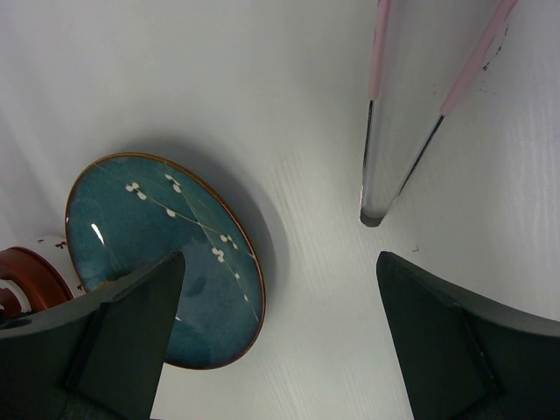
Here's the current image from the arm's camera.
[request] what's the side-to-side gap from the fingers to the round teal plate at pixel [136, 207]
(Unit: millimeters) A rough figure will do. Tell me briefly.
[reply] 131 millimetres to the left or so.
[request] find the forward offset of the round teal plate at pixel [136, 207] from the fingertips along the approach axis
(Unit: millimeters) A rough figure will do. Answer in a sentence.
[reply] It's 123 millimetres.
